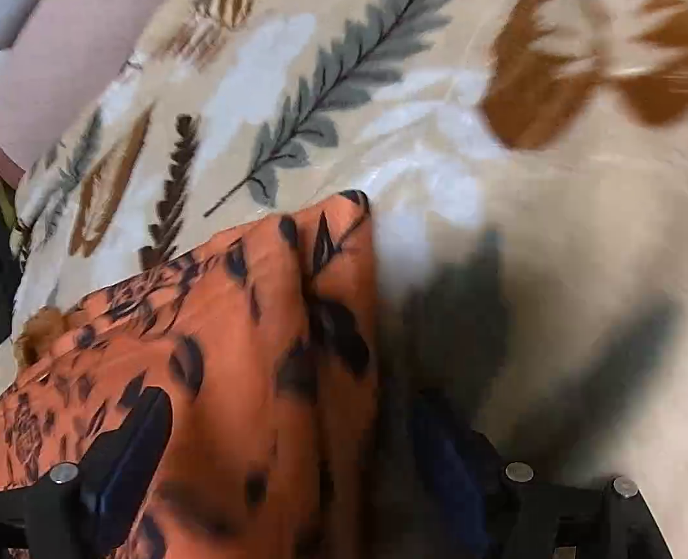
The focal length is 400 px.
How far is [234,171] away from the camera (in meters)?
0.22

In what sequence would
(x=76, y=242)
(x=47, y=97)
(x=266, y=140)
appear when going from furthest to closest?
1. (x=47, y=97)
2. (x=76, y=242)
3. (x=266, y=140)

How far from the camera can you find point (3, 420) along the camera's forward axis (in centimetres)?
25.6

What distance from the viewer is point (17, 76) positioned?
1.235 feet

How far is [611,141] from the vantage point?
0.299 feet

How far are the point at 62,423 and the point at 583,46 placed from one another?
1.023 ft

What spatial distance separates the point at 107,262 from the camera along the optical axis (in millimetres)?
274

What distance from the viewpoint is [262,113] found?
0.22 meters

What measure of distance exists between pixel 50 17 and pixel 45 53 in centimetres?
5.3

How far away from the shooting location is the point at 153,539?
0.12m

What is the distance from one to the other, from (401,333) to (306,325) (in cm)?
3.3

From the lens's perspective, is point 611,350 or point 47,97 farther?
point 47,97

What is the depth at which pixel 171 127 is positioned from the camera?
0.28 metres

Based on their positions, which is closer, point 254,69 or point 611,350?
point 611,350

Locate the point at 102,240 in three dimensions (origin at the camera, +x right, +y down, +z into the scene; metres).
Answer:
(-0.202, -0.034, 0.291)

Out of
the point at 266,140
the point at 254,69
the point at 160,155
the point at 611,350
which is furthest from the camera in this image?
the point at 160,155

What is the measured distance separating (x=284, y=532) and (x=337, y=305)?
0.07 meters

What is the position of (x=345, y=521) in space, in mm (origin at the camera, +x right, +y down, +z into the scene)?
(2, 66, 96)

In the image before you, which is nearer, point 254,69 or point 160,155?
point 254,69

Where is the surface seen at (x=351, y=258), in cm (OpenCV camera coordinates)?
(0.2, -0.7, 12.5)

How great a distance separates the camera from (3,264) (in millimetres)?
428

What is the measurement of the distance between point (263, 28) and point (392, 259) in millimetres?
231

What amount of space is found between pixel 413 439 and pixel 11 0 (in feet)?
2.41
